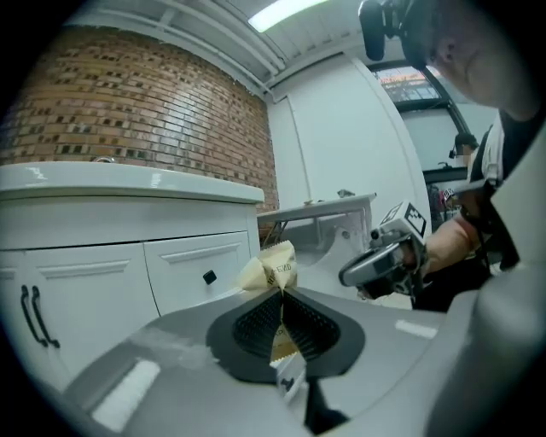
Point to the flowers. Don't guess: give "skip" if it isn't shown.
skip

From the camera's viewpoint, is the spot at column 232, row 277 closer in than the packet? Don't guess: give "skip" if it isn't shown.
No

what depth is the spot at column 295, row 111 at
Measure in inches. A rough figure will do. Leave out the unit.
51

